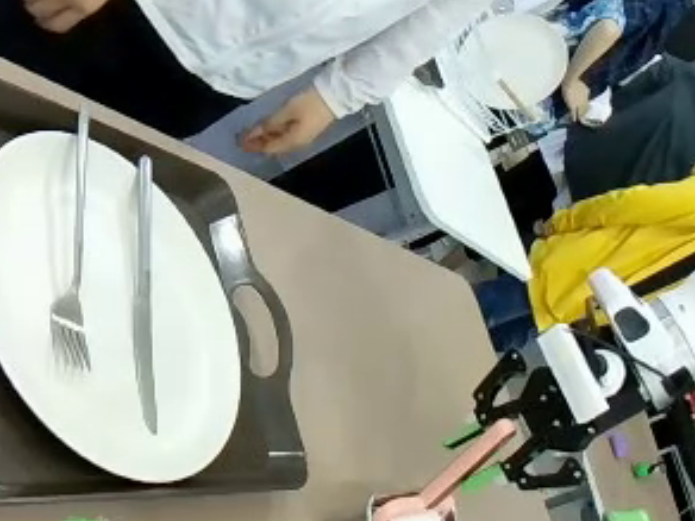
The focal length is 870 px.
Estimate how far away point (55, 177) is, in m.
0.562
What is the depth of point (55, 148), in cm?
56.7
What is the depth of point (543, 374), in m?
0.717
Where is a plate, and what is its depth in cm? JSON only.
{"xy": [22, 196], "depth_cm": 52.8}
